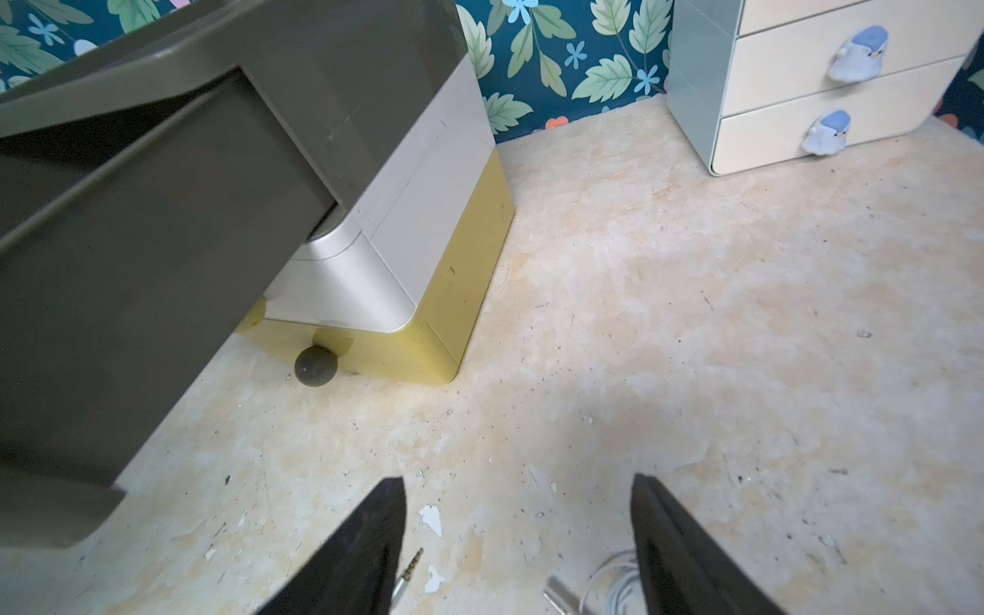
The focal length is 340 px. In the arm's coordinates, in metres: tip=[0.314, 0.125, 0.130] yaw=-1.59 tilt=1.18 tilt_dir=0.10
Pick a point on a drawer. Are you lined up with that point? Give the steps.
Drawer: pixel (889, 103)
Where the gripper would land if lowered straight down: (571, 554)
Offset right in the picture ~ 0.294 m
Offset up in the picture ~ 0.277 m
Picture right, in the arm's axes = (cos(yaw), sin(yaw)) = (cos(-1.59), sin(-1.59)) = (-0.019, -1.000)
Picture up, in the arm's axes = (-sin(yaw), cos(yaw)) = (1.000, -0.019)
Move = offset right * picture right + offset up * picture up = 0.294 * (-0.019, -1.000) + 0.277 * (1.000, -0.019) = (0.271, -0.299) m
Target = tip + move = (0.314, 0.125) + (0.271, -0.299) = (0.585, -0.174) m
Length of the move = sqrt(0.271**2 + (-0.299)**2) = 0.404 m
Lined up (within 0.02 m)? 0.404 >= 0.02, so no
